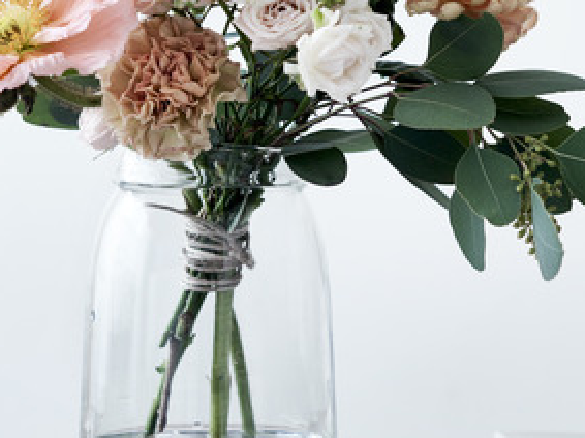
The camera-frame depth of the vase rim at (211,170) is 103.7 centimetres.
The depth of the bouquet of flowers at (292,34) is 96.5 centimetres.
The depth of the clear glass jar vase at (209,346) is 104.7 centimetres.
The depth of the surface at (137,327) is 105.2 centimetres.
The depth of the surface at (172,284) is 104.8 centimetres.
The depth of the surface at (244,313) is 105.0 centimetres.
